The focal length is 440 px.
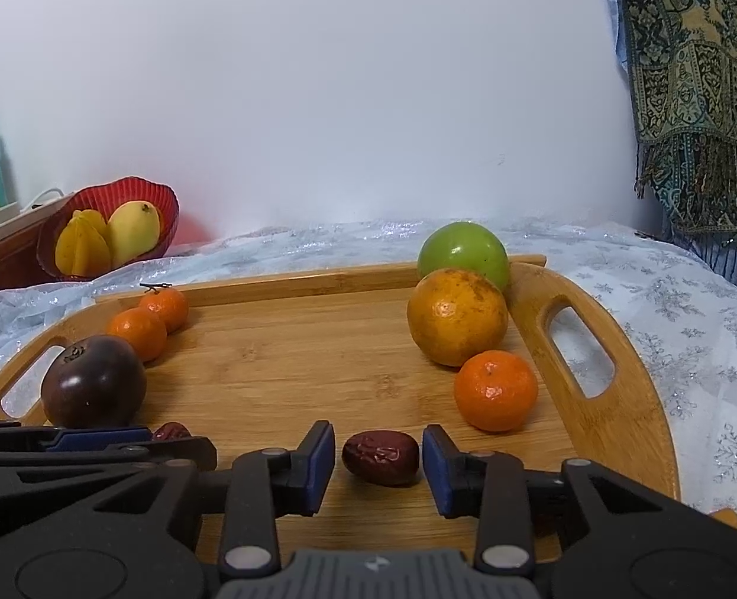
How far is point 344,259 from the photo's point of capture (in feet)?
1.435

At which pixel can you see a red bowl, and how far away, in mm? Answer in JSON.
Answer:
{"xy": [113, 196], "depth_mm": 582}

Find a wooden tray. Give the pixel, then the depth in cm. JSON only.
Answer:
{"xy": [296, 362], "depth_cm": 24.9}

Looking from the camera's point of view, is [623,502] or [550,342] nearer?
[623,502]

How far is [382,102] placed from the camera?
0.588m

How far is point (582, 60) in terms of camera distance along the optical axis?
1.762 feet

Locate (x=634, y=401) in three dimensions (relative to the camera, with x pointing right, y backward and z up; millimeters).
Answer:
(107, -151, -40)

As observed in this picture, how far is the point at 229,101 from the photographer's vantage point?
1.941 ft

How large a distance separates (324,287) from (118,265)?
1.035 feet

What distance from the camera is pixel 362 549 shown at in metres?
0.137

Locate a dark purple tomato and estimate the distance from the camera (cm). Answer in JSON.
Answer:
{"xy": [93, 381], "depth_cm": 18.3}

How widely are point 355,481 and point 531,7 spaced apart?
25.91 inches

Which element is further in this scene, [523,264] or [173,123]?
[173,123]

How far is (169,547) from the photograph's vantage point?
0.176 ft

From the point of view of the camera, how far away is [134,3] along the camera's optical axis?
1.695 ft

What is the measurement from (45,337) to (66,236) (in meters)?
0.242

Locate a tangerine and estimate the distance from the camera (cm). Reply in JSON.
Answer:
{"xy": [495, 390], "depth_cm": 17.2}

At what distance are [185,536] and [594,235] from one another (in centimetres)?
50.0

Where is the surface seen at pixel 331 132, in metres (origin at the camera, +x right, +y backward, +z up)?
(-0.054, -0.609, 0.243)

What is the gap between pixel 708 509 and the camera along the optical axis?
12.6cm

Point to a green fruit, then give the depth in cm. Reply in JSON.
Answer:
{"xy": [464, 250], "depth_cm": 25.2}

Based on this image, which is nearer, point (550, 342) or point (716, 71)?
point (550, 342)
